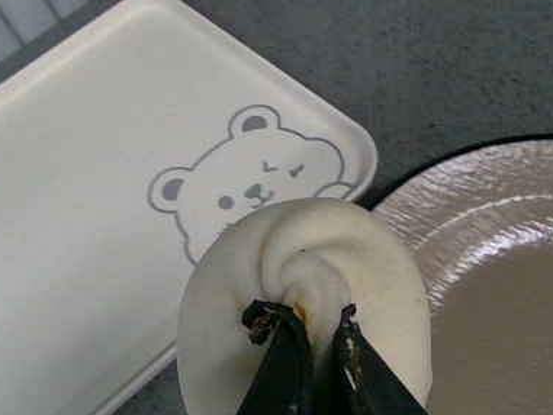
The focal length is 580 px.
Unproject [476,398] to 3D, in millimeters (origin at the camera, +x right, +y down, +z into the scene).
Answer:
(87, 83, 251)

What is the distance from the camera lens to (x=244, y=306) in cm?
10.7

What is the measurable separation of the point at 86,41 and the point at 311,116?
211 millimetres

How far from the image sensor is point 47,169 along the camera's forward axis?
0.404m

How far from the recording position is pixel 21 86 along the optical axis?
1.479ft

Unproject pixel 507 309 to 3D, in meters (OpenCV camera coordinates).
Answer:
(0.107, 0.047, 0.270)

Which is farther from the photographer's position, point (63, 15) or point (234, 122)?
point (63, 15)

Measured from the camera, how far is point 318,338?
94mm

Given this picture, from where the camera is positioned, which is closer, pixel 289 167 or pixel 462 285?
pixel 462 285

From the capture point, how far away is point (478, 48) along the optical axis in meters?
0.385

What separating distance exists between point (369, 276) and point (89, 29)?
16.63 inches

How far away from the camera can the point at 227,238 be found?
0.121m

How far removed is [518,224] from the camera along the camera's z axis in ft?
0.932

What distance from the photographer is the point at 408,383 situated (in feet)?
0.354

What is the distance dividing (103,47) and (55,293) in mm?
219

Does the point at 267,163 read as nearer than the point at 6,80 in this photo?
Yes

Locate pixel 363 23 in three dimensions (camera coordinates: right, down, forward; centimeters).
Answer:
(6.2, -13.2, 42.0)

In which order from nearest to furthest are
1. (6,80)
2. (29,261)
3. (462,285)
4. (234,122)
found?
(462,285) → (29,261) → (234,122) → (6,80)

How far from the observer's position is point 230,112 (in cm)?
39.6

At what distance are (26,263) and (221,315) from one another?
28.9 cm

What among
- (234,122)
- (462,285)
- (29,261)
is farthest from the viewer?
(234,122)

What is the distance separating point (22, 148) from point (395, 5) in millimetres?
291

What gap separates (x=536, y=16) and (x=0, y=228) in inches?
15.09
